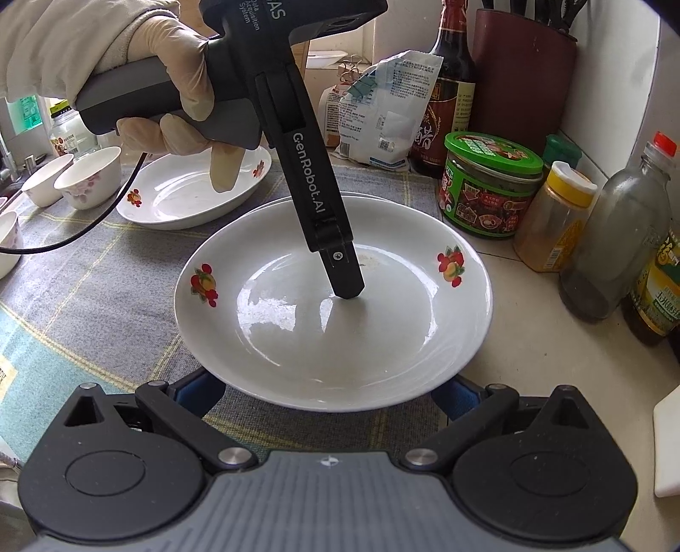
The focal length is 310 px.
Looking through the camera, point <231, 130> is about 15.7 centimeters away.
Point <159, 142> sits 14.9 centimeters from the camera.
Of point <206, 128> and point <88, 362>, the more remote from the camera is point <88, 362>.
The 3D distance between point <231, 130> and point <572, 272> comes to 28.8 centimeters.
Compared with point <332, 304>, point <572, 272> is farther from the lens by 5.5 centimeters.
